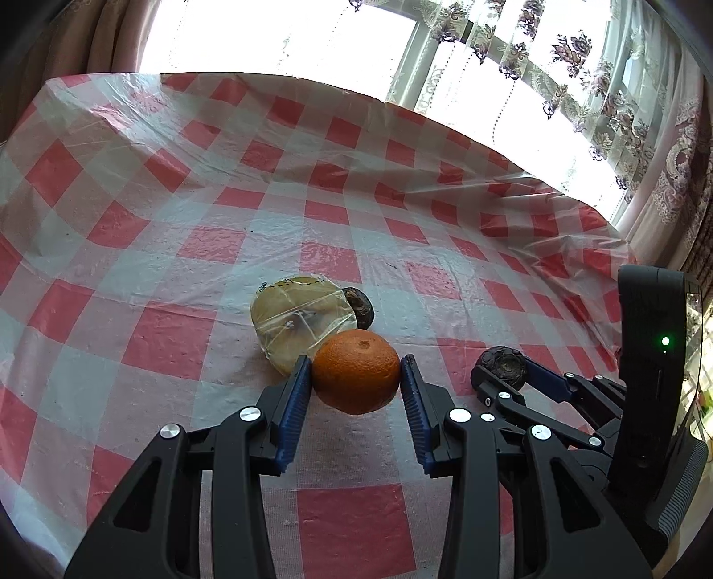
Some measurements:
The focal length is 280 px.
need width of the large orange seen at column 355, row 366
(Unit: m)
around 0.038 m
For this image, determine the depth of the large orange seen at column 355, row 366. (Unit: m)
around 0.109 m
